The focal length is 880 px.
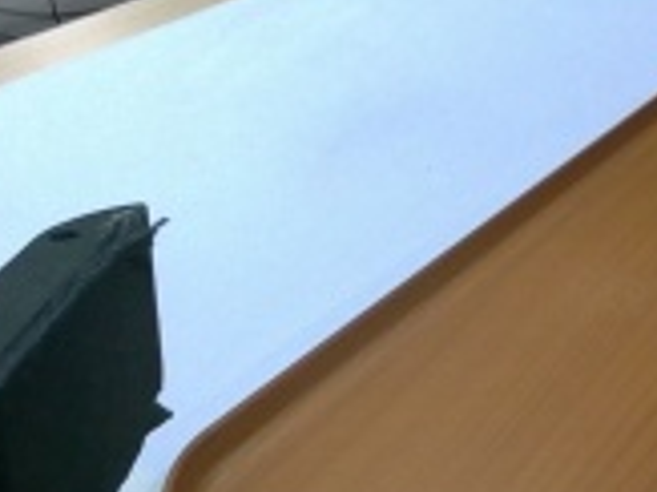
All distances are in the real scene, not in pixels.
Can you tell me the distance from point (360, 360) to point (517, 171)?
0.152 m

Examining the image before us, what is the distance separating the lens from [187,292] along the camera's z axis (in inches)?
14.11

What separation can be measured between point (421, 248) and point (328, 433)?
111mm

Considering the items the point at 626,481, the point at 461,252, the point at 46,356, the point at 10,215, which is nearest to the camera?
the point at 46,356

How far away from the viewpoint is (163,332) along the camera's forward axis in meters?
0.341

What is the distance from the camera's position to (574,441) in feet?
0.919

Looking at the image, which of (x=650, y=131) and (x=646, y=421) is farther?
(x=650, y=131)

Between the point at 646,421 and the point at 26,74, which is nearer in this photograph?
the point at 646,421

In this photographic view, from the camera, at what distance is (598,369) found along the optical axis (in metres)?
0.305

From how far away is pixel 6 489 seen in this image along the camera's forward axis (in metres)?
0.064

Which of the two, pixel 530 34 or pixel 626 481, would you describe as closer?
pixel 626 481

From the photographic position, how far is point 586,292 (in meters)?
0.339

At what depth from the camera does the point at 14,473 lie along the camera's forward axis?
2.52 inches

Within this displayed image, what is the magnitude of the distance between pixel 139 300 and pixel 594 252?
0.997 ft

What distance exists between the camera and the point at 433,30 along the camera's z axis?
56.0cm

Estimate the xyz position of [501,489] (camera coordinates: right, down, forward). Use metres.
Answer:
(0.053, 0.074, 0.268)

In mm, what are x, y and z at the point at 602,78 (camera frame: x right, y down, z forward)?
(161, -98, 496)

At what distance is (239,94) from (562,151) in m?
0.183

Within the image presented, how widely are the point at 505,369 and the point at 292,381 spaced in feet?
0.246

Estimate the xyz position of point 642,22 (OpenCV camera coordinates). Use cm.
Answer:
(21.0, -14.9, 56.0)

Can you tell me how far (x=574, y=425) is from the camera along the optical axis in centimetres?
28.6

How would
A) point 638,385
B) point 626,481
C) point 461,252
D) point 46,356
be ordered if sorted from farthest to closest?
point 461,252 > point 638,385 > point 626,481 > point 46,356
